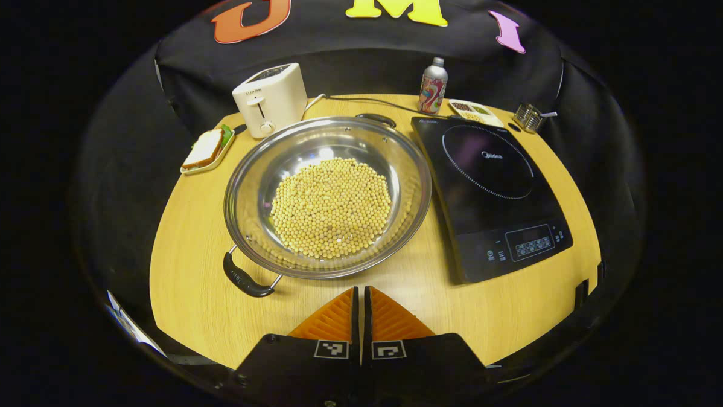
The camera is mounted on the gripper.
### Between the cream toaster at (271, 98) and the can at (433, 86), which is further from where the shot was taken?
The can

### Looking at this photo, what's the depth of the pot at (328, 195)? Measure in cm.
29.2 cm

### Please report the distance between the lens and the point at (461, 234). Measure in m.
0.201 m

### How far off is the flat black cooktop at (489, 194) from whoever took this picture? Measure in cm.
22.9 cm

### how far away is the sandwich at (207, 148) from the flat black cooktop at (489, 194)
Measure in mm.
581 mm

